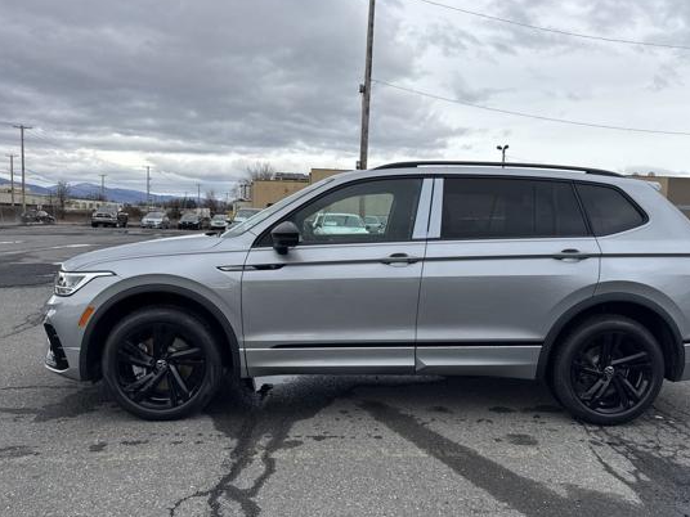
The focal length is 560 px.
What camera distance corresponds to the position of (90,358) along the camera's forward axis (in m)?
3.99

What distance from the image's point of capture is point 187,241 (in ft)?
13.7

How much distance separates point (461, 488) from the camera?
10.2 feet

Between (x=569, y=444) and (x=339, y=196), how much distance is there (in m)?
2.33

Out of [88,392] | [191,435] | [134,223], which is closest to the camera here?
[191,435]

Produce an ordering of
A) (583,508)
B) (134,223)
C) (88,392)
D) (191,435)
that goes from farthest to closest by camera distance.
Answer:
1. (134,223)
2. (88,392)
3. (191,435)
4. (583,508)

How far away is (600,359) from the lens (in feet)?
13.1

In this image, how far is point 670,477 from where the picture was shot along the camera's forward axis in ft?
10.7

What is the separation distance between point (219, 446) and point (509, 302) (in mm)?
2172

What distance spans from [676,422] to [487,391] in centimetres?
143

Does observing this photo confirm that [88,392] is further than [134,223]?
No

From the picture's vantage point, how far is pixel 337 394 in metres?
4.68

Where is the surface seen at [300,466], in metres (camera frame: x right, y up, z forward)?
(-0.27, -1.25, 3.36)

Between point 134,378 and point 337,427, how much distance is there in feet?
4.89

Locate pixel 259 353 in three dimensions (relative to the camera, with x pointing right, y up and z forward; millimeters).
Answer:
(-592, -657, 3910)

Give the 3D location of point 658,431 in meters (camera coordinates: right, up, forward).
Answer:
(2.27, -1.25, 3.96)

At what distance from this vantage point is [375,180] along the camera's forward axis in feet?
13.4

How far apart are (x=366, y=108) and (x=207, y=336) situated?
57.7 ft

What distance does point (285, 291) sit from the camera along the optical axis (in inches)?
151

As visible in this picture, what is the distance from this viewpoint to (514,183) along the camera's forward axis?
162 inches

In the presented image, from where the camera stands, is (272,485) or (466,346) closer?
(272,485)

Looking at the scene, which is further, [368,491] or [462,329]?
[462,329]

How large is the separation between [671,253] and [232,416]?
3.40m
